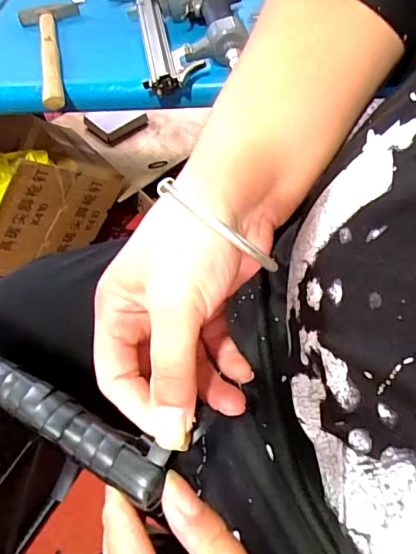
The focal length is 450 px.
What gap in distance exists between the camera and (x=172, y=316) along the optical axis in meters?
0.183

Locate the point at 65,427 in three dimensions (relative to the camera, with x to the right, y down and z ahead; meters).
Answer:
(-0.065, 0.067, 0.210)

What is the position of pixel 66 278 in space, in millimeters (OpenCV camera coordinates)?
(-134, 0, 423)

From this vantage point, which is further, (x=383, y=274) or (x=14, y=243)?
(x=14, y=243)

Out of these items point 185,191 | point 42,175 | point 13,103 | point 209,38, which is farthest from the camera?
point 42,175

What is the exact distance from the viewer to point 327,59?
0.205 metres

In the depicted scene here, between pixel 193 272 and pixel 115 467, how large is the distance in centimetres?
9.2

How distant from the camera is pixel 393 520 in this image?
14.7cm

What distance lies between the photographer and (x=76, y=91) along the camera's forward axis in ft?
1.912

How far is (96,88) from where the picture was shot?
587 millimetres

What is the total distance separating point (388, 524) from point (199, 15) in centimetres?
67.5

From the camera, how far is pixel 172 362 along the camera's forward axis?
187 millimetres

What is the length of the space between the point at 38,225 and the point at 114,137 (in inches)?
14.41

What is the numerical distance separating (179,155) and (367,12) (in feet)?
2.825

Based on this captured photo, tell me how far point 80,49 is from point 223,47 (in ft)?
0.798

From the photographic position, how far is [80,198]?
0.895m

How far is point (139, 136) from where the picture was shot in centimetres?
111.2

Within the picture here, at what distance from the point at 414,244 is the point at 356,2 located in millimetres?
142

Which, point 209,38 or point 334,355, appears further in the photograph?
point 209,38

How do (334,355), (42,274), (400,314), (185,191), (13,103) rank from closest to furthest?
1. (400,314)
2. (334,355)
3. (185,191)
4. (42,274)
5. (13,103)

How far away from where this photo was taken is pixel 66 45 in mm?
657

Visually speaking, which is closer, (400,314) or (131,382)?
(400,314)

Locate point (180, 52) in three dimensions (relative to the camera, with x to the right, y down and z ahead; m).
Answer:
(-0.036, -0.291, 0.551)
